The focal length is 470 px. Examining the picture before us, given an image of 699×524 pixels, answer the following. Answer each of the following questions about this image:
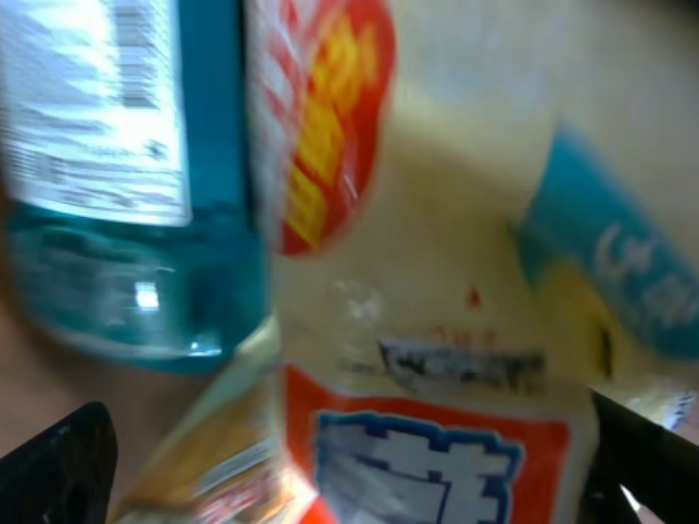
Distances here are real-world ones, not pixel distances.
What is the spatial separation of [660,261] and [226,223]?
0.296 feet

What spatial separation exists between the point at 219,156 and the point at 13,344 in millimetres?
154

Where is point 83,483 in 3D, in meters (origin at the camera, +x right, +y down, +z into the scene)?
(-0.047, 0.040, 0.080)

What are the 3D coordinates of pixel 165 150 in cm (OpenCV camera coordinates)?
(-3.6, -2.2, 9.0)

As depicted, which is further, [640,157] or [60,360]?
[60,360]

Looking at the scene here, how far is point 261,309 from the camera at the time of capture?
0.12m

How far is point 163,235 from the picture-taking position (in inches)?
3.98

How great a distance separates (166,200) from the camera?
95 mm

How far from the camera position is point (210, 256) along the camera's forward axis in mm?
107

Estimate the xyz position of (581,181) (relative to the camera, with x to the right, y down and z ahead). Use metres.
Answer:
(0.047, -0.016, 0.098)

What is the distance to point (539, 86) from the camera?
0.10m

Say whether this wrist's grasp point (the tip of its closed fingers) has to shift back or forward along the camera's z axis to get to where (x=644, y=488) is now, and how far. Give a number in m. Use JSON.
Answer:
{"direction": "back", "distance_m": 0.036}

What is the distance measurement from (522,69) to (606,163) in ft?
0.08

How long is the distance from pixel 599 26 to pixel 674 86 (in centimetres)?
1.7

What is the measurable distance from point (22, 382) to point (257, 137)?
16.8 cm

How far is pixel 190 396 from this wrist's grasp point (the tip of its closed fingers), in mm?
78

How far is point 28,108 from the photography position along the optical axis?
0.10m

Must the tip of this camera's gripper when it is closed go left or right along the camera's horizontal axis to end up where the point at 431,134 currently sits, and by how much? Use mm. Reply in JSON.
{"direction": "right", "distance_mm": 25}

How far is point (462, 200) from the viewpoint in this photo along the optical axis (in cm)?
10.7

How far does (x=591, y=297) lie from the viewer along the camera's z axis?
10.4cm

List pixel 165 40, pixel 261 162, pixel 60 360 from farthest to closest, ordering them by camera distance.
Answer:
pixel 60 360
pixel 261 162
pixel 165 40

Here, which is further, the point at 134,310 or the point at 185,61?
the point at 134,310

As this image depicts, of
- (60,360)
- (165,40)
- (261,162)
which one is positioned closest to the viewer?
(165,40)

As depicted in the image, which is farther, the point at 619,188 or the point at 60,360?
the point at 60,360

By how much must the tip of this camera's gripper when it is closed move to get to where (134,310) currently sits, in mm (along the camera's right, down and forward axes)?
(-45, -23, 16)

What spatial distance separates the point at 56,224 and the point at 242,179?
1.83 inches

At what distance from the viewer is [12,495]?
0.06 metres
